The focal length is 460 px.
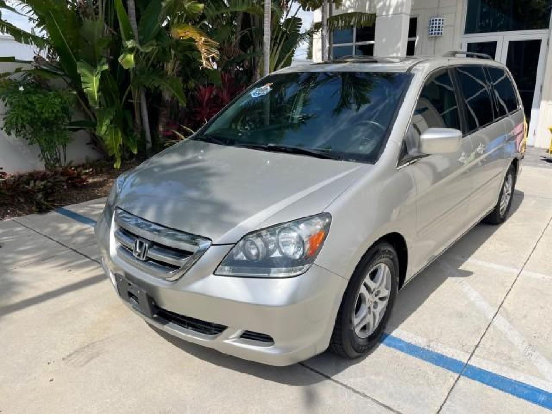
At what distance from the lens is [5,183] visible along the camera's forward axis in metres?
6.00

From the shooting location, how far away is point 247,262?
2326mm

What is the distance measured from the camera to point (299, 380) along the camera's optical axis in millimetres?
2684

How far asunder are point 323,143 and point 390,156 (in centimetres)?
50

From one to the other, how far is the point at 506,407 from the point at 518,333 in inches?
33.2

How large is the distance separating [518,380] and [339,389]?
1070mm

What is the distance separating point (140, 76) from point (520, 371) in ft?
20.2

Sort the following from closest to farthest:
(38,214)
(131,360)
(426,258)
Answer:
(131,360)
(426,258)
(38,214)

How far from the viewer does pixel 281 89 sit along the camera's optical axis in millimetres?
3879

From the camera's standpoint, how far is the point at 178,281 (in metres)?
2.40

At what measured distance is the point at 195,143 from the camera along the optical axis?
12.1 ft

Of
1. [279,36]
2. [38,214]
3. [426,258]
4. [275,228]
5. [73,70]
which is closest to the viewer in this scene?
[275,228]

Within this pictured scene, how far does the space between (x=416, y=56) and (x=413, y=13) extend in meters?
8.54

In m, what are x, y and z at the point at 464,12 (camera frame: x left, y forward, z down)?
(-4.53, 10.96, -4.67)

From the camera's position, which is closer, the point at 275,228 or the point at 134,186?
the point at 275,228

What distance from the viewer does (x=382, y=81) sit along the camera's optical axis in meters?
3.43

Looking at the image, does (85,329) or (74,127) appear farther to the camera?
(74,127)

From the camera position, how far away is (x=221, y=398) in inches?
100

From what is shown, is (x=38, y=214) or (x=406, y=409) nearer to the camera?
(x=406, y=409)

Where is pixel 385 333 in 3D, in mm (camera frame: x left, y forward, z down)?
(-756, 3156, 875)

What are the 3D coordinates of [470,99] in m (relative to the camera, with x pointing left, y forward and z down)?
(-1.76, 4.11, -0.97)

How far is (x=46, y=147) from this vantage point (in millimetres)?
6754

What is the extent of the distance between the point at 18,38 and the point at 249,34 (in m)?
4.55
